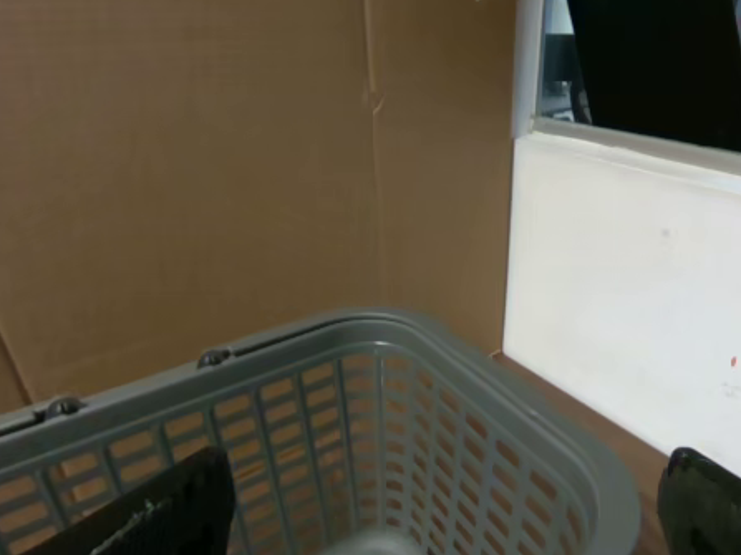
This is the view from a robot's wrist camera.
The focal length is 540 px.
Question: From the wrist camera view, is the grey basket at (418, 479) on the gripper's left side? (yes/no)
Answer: Yes

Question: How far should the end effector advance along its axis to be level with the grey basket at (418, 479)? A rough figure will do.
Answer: 30 centimetres

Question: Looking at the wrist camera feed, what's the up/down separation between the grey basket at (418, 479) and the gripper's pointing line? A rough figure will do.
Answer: 31 centimetres down

